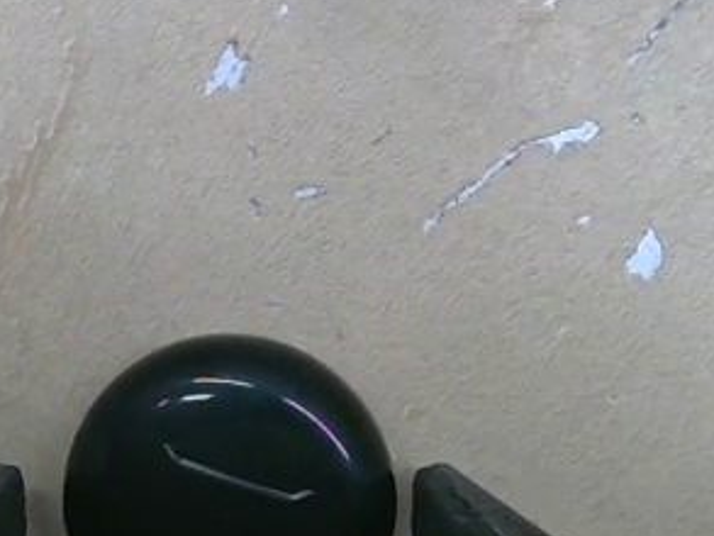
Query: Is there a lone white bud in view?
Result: No
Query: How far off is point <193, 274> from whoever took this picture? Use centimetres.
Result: I'd say 15.2cm.
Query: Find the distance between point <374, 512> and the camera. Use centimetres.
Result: Roughly 13.5cm.
